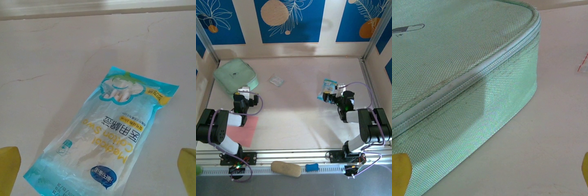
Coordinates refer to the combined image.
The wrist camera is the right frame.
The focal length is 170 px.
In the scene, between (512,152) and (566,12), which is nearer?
(512,152)

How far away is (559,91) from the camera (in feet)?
0.686

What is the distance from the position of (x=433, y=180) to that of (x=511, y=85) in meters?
0.109

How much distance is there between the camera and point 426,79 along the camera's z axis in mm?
113

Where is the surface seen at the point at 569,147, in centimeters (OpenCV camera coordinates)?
(7.6, 4.8, 16.1)

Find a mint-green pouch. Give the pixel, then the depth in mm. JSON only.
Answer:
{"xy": [432, 72], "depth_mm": 118}

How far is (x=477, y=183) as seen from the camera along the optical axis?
0.151 metres

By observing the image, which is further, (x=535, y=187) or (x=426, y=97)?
(x=535, y=187)

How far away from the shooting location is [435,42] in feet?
0.489

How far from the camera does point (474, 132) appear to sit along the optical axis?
154mm

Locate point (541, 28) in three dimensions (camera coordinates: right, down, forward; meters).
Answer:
(0.098, -0.130, 0.319)

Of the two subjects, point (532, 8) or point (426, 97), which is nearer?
point (426, 97)

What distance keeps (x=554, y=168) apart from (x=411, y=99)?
13.1 centimetres

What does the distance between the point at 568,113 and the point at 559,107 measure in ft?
0.041

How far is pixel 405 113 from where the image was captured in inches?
3.87

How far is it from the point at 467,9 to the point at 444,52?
0.287 ft

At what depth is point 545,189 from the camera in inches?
5.53

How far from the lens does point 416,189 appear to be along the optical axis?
0.141 m
